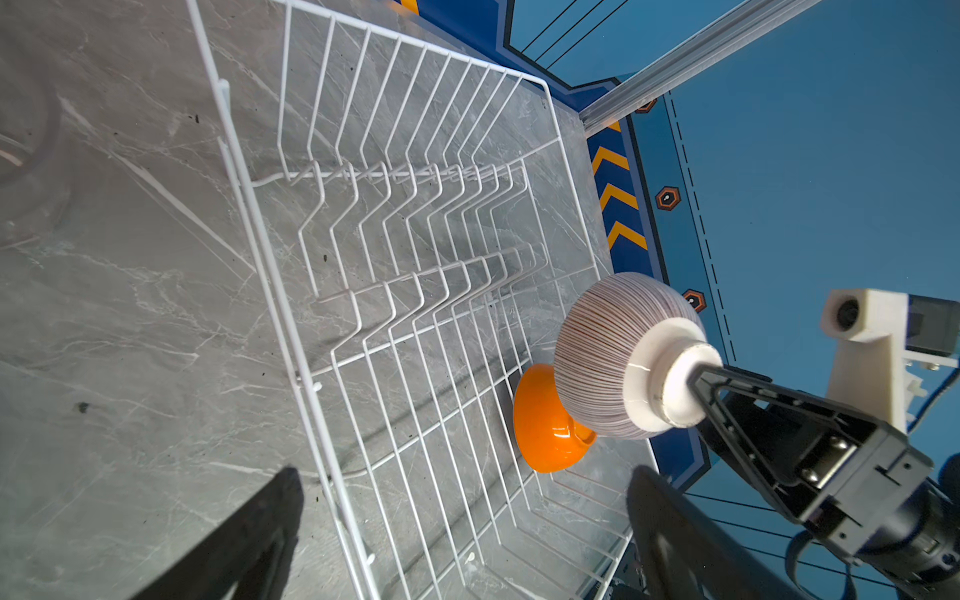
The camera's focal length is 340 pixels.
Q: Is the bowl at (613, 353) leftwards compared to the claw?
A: no
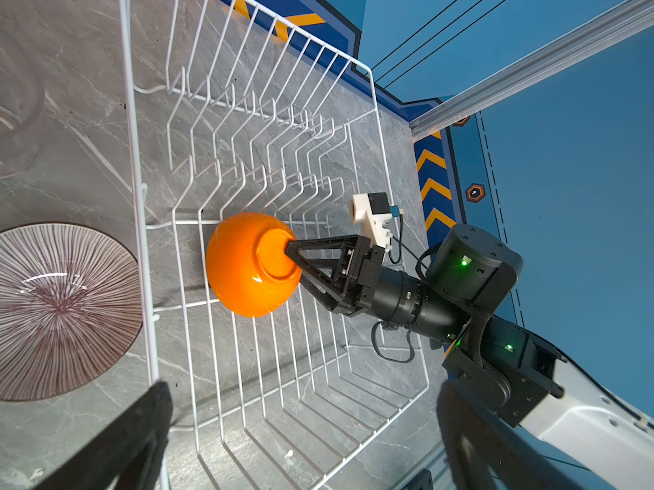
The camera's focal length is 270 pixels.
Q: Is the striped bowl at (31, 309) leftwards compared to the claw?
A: yes
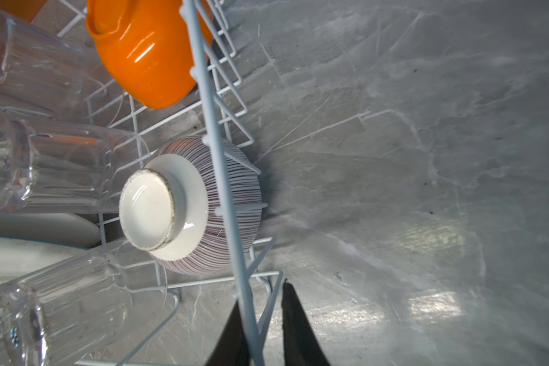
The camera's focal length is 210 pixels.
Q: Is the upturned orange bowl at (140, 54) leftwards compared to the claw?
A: yes
